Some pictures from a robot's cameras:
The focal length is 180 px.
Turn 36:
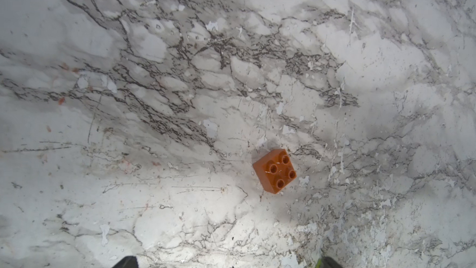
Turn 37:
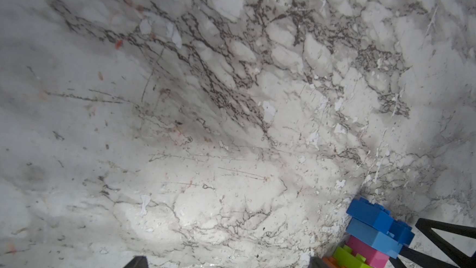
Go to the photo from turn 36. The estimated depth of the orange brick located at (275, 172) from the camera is 17.5 cm.
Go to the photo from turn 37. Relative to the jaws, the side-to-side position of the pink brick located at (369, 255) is 17.0 cm right.
